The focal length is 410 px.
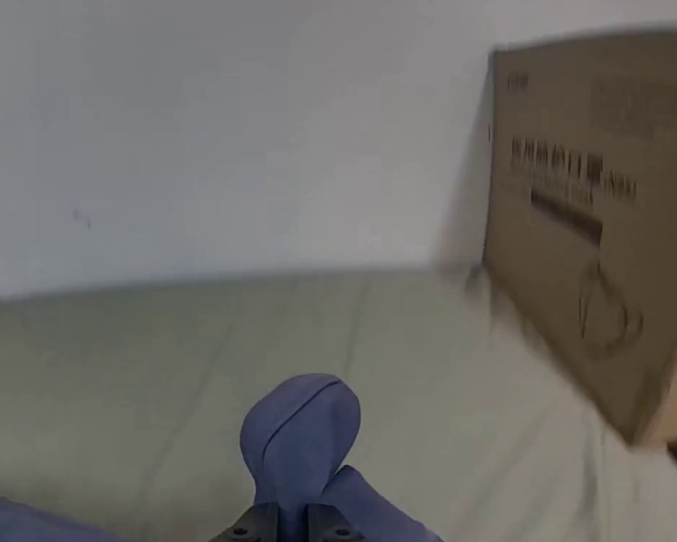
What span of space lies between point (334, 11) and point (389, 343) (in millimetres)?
640

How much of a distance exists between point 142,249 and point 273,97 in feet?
1.46

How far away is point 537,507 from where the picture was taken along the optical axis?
0.33 meters

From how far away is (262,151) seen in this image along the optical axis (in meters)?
0.82

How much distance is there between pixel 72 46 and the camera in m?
0.68

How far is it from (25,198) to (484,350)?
1031 millimetres

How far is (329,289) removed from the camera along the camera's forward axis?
80.0 centimetres

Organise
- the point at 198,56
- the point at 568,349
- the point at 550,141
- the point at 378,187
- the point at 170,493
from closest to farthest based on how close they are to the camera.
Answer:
the point at 170,493 → the point at 568,349 → the point at 550,141 → the point at 198,56 → the point at 378,187

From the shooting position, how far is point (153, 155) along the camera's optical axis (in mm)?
795

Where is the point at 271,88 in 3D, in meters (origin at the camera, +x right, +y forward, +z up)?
(-0.124, 0.774, 0.371)

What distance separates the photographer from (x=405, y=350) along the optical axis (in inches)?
23.60

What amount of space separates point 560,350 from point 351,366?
1.133ft

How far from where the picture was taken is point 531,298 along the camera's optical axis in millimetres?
710

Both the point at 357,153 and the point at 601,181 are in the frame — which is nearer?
the point at 601,181

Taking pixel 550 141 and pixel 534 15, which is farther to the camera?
pixel 534 15

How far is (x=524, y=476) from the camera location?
372 mm

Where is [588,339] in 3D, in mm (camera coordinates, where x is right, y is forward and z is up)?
(368, 527, -84)

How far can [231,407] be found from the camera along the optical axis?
1.554ft

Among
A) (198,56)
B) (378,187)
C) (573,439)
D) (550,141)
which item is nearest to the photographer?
(573,439)

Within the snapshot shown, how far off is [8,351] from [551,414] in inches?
35.83

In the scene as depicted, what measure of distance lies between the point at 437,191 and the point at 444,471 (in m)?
0.64

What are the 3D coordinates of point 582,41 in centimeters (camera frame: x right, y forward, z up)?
(36.1, 48.5, 34.8)

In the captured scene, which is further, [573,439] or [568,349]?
[568,349]
